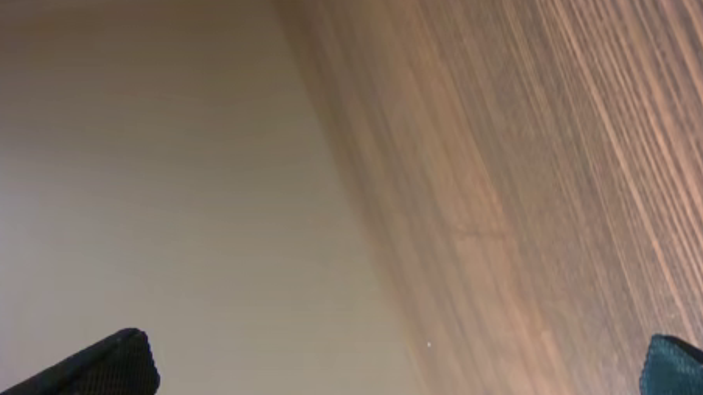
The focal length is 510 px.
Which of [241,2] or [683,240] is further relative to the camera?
[241,2]

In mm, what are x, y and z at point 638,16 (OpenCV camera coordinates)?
(117, -74, 192)

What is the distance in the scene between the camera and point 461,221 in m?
0.411

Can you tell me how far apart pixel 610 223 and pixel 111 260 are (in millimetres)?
566

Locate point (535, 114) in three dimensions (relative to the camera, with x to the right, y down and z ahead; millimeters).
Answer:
(104, -47, 274)

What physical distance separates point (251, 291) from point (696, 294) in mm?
532

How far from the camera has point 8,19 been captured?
639 mm

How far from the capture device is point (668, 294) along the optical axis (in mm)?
230

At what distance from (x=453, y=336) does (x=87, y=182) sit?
1.525ft

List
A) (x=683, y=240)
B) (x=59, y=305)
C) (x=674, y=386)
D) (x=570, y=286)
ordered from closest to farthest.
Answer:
(x=674, y=386) < (x=683, y=240) < (x=570, y=286) < (x=59, y=305)

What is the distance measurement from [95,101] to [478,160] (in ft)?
1.680

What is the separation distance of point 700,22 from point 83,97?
0.663 m

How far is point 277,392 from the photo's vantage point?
2.138 ft

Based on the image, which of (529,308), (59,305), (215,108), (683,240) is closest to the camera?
(683,240)

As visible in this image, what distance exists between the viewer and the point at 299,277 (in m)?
0.676

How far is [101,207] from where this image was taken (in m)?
0.635

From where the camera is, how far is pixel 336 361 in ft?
2.210

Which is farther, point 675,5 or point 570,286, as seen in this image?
point 570,286

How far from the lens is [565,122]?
254 millimetres

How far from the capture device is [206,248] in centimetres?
65.5

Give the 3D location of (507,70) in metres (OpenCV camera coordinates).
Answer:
(0.092, -0.074, 0.284)

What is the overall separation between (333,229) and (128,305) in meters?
0.262

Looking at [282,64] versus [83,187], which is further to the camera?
[282,64]
